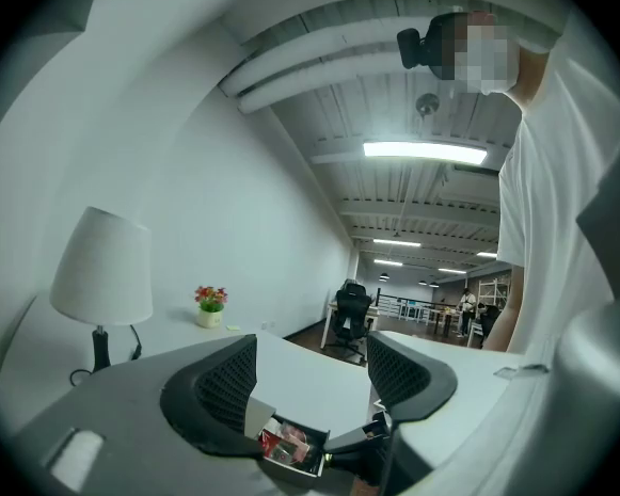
1. For this image, determine the depth of point column 279, row 206. In m, please. Leave out the unit.
1.80
2. Pick the farther one: point column 338, row 251 or point column 290, row 314.
point column 338, row 251
3. I'd like the distance from the camera to point column 178, row 309. In m, please. Leave out the unit.
0.68
4. Please tell me the depth of point column 253, row 125 as seen from the camera. In m, please. Leave out the unit.
1.27
